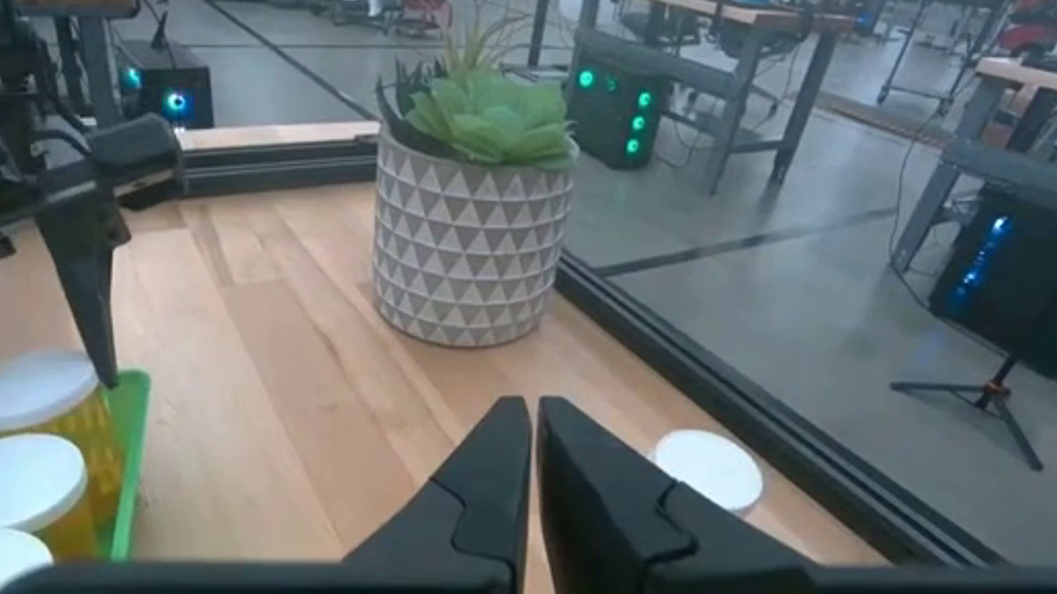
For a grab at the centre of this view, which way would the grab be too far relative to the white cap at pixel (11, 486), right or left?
right
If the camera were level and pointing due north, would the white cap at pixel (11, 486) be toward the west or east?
west
